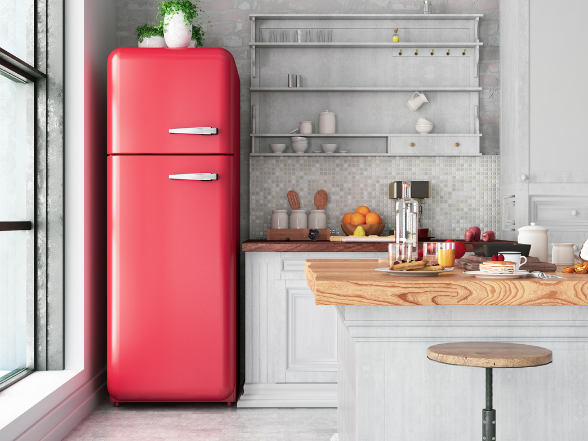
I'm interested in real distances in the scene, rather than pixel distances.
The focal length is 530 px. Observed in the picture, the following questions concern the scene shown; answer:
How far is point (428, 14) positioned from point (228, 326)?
8.46 ft

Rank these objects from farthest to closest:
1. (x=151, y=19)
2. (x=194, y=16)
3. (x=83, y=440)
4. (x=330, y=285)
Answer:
(x=151, y=19) → (x=194, y=16) → (x=83, y=440) → (x=330, y=285)

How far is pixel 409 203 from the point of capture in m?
1.94

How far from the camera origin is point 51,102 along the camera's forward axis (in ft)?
9.95

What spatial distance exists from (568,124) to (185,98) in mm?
2457

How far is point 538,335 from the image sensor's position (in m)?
1.72

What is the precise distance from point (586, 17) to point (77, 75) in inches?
127

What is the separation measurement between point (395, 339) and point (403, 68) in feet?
8.69

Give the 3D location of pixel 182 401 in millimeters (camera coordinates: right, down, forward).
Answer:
(-681, 1104, 3204)

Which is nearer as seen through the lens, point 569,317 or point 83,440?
point 569,317

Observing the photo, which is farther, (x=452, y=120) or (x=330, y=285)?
(x=452, y=120)

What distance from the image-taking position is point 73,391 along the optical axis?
9.60 feet

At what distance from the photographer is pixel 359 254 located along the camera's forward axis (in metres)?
3.27

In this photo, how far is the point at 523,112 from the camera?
347 centimetres

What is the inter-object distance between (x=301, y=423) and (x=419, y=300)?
1.69 metres

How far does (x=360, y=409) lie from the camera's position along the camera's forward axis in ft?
5.63

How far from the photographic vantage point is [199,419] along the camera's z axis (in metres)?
3.00

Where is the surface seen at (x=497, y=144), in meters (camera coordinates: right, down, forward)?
(1.50, -0.56, 3.91)

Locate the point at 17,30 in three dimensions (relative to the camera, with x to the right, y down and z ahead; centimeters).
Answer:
(-148, -102, 281)

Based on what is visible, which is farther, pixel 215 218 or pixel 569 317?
pixel 215 218

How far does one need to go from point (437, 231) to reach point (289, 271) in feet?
4.10

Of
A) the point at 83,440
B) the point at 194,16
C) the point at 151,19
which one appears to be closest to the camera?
the point at 83,440

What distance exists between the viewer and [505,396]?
1.74 m
